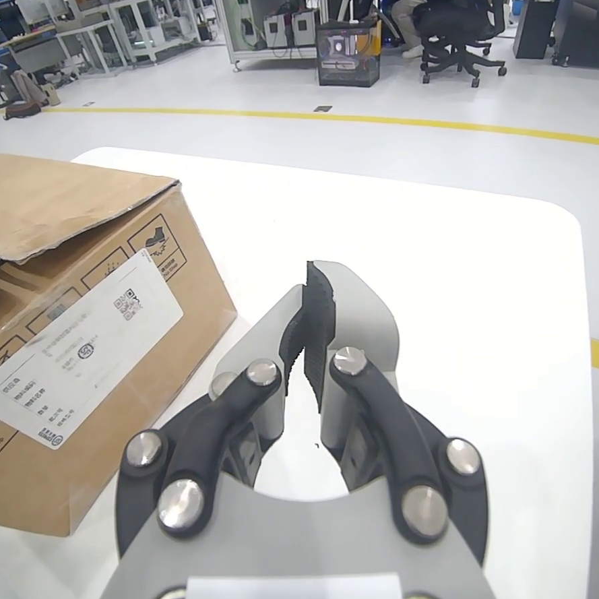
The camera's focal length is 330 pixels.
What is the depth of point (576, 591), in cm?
17.0
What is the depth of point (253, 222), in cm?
47.5
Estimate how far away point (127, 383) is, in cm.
24.0
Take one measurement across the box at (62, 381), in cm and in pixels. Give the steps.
Actual size ≈ 29.1 cm
Edges: (62, 162), (62, 535)
Apparent size = 535 − 162 = 373 px
